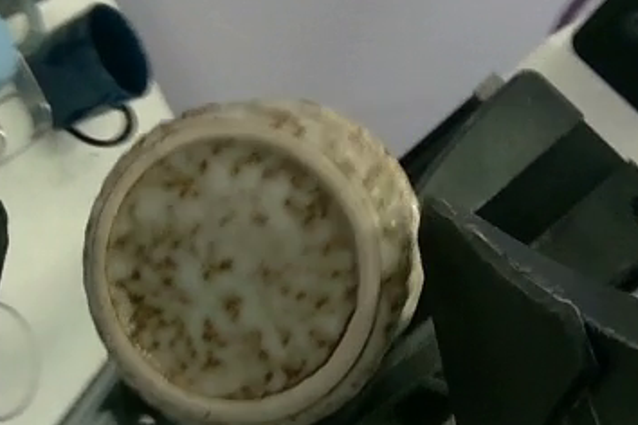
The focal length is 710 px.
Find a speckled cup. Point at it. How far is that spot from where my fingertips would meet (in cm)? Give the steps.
Where the fingertips would meet: at (204, 240), depth ≈ 14.8 cm
Speckled cup: at (260, 272), depth ≈ 13.8 cm
Ahead = object depth − fingertip depth = 13.8 − 14.8 = -1.0 cm
Right of the fingertips ≈ 1.1 cm
Down from the fingertips ≈ 0.5 cm
Straight-line distance = √(ahead² + right² + down²) = √((-1.0)² + 1.1² + 0.5²) = 1.6 cm
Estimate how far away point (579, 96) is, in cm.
21.0
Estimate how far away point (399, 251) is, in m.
0.14
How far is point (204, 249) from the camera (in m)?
0.14
